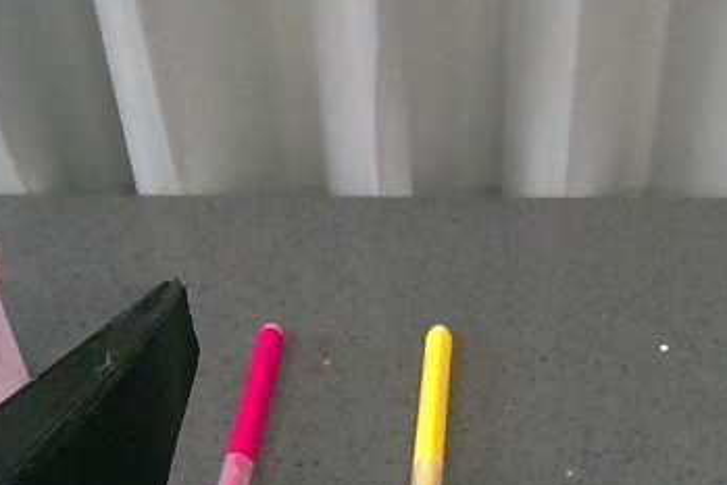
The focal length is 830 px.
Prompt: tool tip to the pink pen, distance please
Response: ~14.7 inches

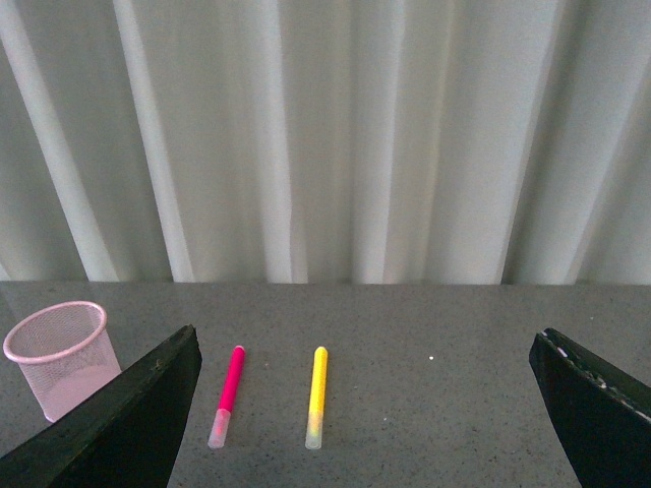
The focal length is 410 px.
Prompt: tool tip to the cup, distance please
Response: ~14.5 inches

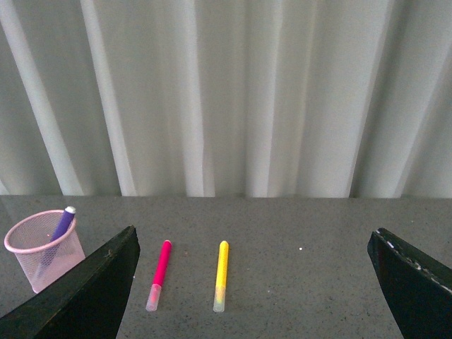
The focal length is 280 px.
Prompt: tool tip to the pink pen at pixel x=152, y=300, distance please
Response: ~14.3 inches

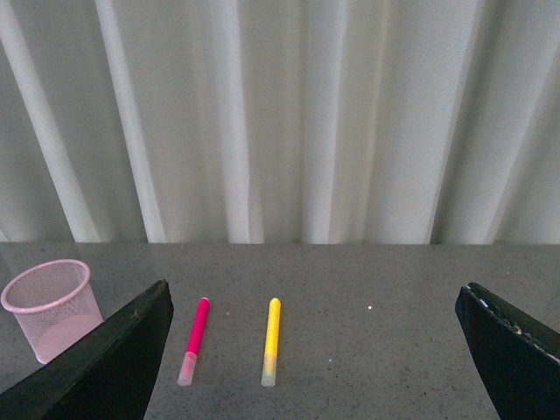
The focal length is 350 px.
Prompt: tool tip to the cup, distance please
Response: ~17.6 inches

